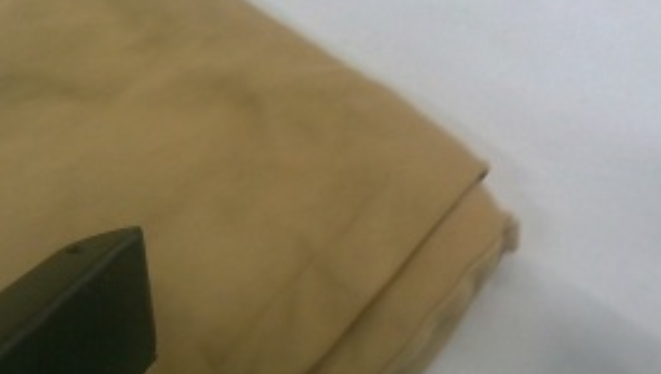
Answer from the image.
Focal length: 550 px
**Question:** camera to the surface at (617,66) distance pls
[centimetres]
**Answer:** 14.1 cm

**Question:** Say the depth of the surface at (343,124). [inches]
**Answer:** 4.7 in

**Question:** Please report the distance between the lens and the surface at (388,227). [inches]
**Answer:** 4.2 in

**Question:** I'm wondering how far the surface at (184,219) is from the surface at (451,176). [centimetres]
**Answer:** 5.7 cm

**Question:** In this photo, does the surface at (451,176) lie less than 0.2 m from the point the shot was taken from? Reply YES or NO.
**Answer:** YES

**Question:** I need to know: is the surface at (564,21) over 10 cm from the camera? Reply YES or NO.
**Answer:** YES

